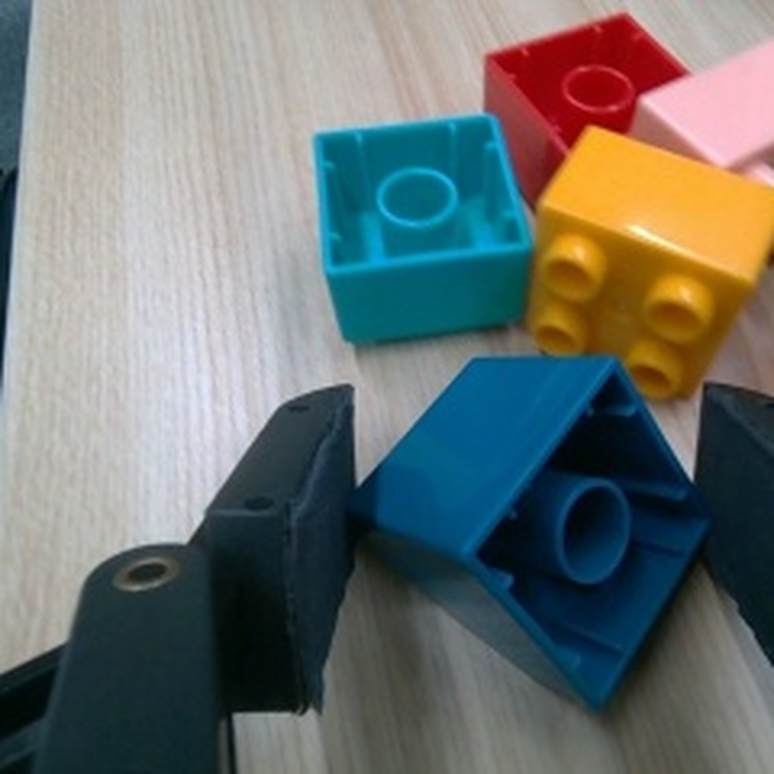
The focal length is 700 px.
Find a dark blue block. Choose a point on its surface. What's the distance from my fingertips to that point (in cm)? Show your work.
Where the fingertips would meet: at (522, 428), depth: about 11.2 cm
Dark blue block: at (504, 485), depth: about 7.2 cm
Forward = object depth - fingertip depth = 7.2 - 11.2 = -4.0 cm
Right of the fingertips: about -0.5 cm
Down from the fingertips: about 0.3 cm
Distance = sqrt(forward^2 + right^2 + down^2) = sqrt((-4.0)^2 + (-0.5)^2 + 0.3^2) = 4.0 cm
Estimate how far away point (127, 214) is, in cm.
14.1
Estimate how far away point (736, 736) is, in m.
0.09
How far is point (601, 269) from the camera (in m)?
0.10
